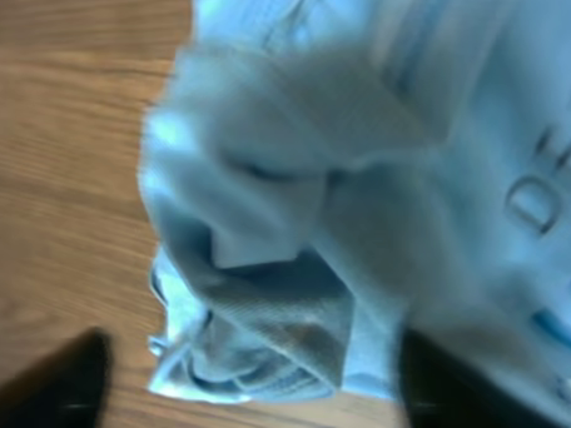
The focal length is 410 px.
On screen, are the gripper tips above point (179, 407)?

Yep.

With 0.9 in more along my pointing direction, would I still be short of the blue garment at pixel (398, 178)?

yep

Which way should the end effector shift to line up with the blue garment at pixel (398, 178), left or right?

Right, judging by the image.

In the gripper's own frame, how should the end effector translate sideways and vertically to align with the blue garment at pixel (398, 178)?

Move 1.9 in to the right and 0.9 in up.

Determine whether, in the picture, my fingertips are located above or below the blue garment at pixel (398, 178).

In the picture, the fingertips are below the blue garment at pixel (398, 178).

